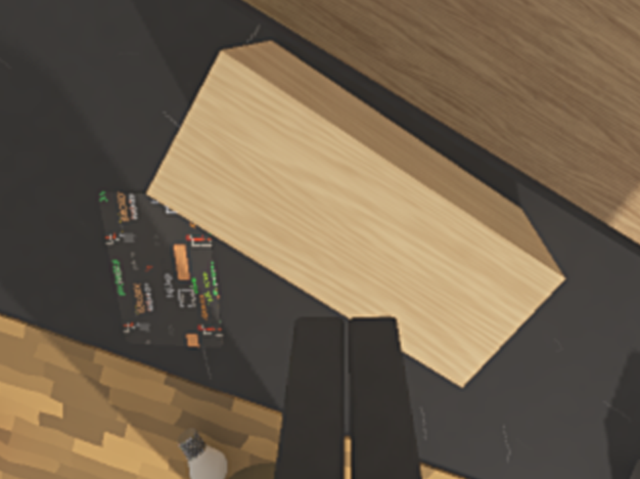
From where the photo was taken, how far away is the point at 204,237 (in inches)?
10.32

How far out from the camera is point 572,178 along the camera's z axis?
37.40 inches

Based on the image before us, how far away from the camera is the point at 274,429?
0.30 meters

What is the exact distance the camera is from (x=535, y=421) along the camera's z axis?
27.9 cm

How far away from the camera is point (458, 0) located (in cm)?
86.2

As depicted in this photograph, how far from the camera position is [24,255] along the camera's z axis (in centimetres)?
28.2

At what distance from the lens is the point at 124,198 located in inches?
10.23

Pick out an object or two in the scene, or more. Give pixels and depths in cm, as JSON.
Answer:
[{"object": "card", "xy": [161, 272], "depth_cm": 27.4}, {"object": "block", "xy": [355, 210], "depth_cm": 17.4}, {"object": "bulb", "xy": [202, 460], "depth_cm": 29.8}]

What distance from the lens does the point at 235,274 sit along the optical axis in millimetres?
269
